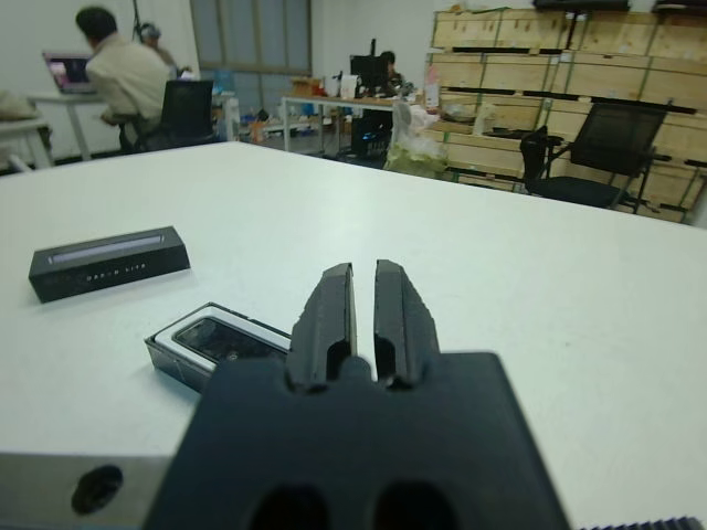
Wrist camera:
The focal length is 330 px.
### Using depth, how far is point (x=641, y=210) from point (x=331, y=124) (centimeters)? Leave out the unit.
379.8

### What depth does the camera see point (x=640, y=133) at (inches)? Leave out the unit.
71.0

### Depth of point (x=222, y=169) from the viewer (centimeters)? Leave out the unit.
62.5

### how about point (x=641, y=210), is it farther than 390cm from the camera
no

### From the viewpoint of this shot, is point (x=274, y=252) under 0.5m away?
yes

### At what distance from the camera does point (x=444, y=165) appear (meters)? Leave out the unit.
2.495

